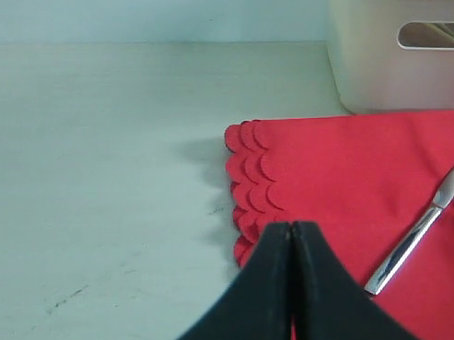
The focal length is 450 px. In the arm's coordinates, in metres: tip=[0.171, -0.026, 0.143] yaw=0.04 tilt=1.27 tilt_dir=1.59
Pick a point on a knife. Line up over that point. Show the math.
Knife: pixel (424, 227)
Spot straight below the gripper: below the image
Offset right in the image ≈ 0.115 m
Offset up in the image ≈ 0.158 m
Image right, in the arm's axes = (cos(yaw), sin(yaw)) = (cos(0.04), sin(0.04)) = (0.999, 0.040)
Image up, in the arm's axes = (-sin(yaw), cos(yaw)) = (-0.040, 0.999)
Move = offset right × image right + offset up × image up = 0.115 × (0.999, 0.040) + 0.158 × (-0.040, 0.999) = (0.109, 0.162) m
New position = tip + move = (0.171, -0.026) + (0.109, 0.162) = (0.280, 0.136) m
Distance to move = √(0.109² + 0.162²) = 0.195 m
Lined up already (within 0.02 m)? 0.195 ≥ 0.02, so no
